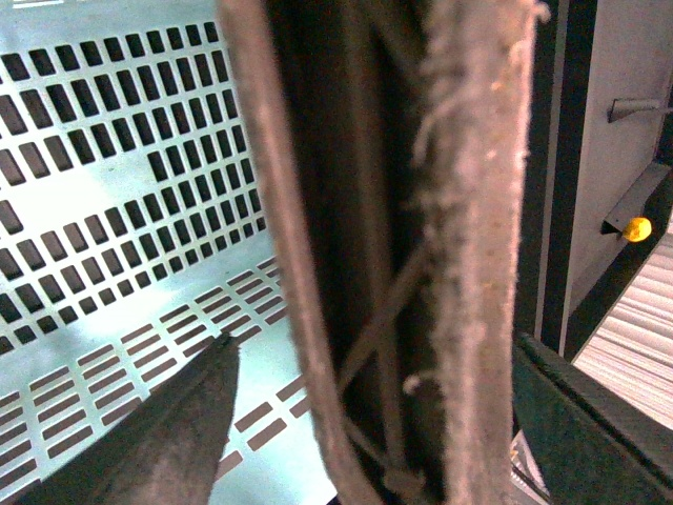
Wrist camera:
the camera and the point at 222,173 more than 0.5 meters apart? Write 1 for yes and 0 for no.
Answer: 0
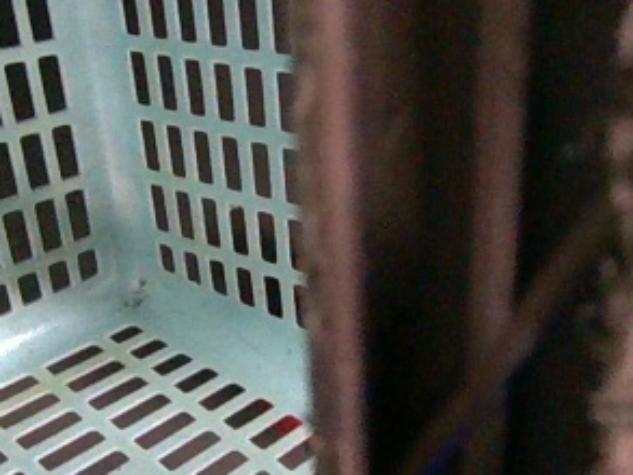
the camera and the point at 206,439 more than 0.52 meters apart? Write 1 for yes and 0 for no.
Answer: 0
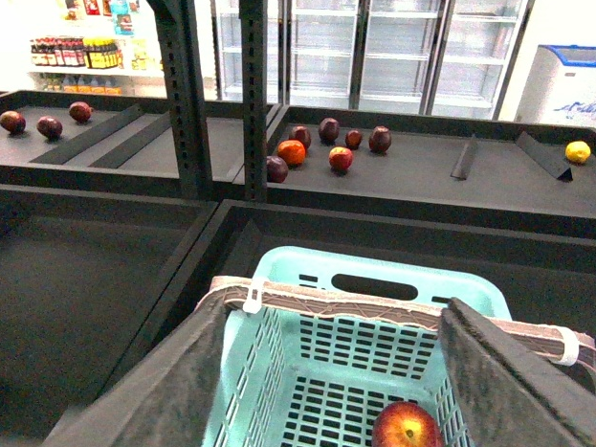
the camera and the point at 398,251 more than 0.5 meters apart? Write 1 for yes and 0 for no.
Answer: 1
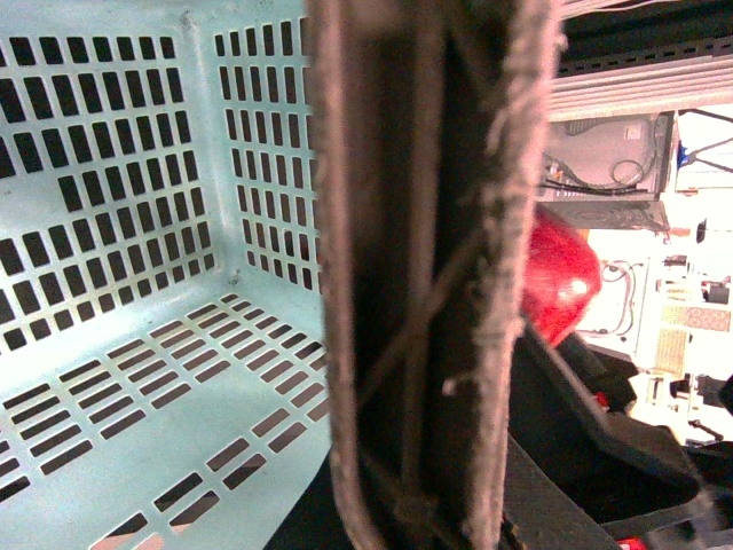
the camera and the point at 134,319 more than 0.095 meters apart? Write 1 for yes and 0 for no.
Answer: 1
